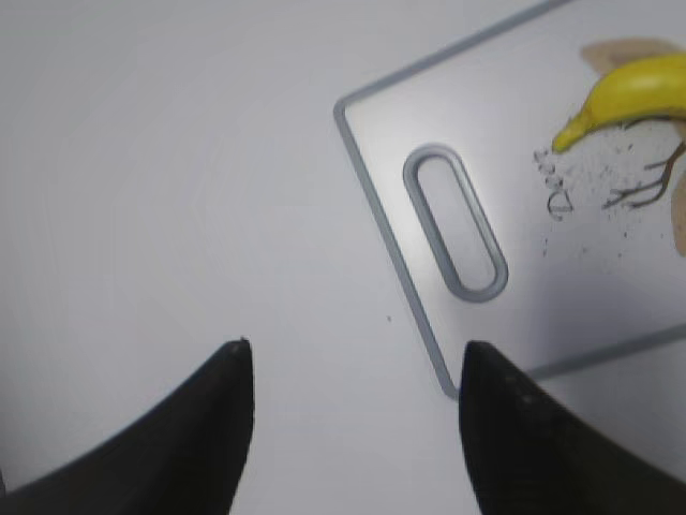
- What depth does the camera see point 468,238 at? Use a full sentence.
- Relative to the camera, point 468,238 sits at a depth of 345 mm.
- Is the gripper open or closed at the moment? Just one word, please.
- Open
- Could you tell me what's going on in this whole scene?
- A pale board with a contrasting edge and a long rounded slot near one end lies on a plain, light surface. A banana is on the board at the right, near some dark branching marks and tan patches. Two dark, blurry gripper fingers reach in from the bottom of the view.
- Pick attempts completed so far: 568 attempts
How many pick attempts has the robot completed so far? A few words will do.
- 568 attempts
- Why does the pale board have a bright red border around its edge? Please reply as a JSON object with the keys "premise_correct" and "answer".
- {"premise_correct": false, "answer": "The board's border is grey, not red."}
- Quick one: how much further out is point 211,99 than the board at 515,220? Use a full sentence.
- Point 211,99 is more remote from the camera than the board at 515,220 by 64 mm.
